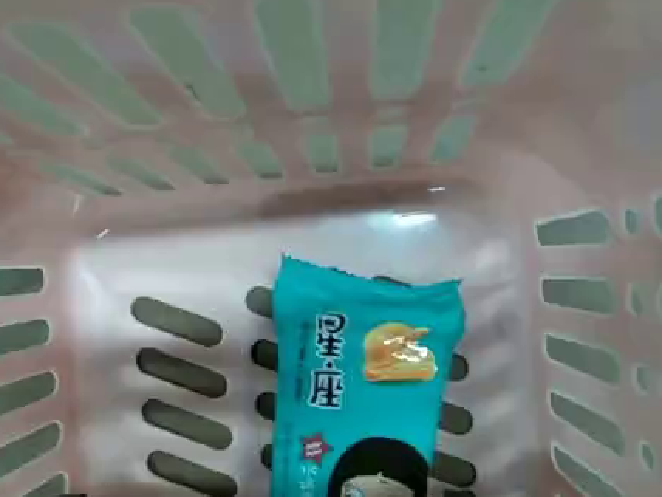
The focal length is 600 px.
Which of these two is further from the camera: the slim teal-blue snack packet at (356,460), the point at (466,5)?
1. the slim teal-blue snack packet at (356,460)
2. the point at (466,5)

1.

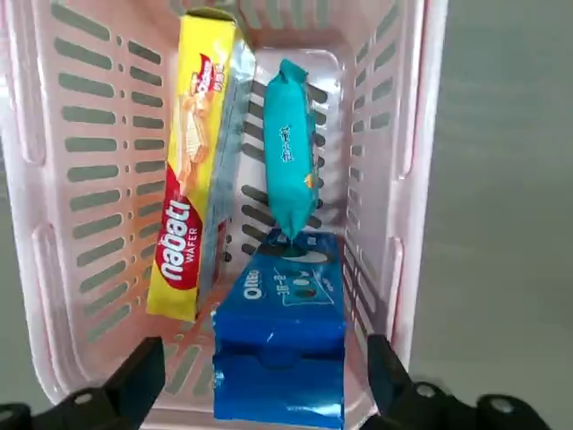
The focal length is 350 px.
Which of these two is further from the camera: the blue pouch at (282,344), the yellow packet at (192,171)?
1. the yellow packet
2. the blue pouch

1.

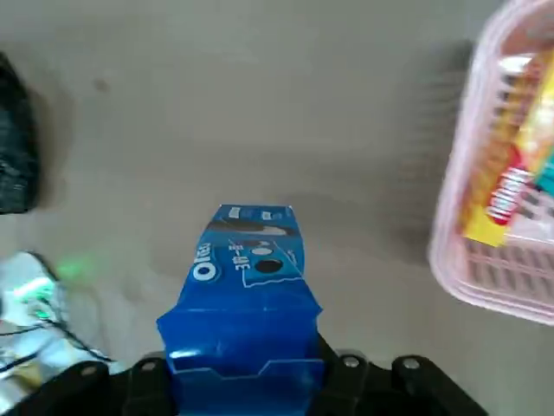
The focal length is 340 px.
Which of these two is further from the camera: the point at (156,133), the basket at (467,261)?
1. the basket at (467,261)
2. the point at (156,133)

2.

